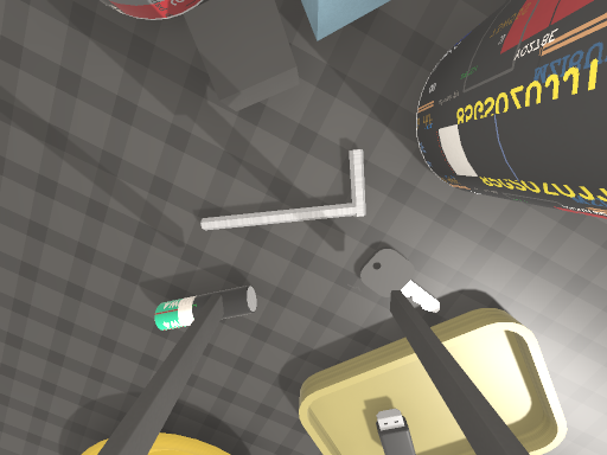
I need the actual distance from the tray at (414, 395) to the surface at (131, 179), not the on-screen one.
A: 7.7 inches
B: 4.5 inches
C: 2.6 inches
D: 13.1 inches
A

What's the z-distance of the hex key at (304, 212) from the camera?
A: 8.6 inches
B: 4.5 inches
B

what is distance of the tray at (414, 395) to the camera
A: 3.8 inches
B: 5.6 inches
B

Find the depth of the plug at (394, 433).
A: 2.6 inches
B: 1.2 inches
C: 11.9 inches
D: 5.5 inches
D

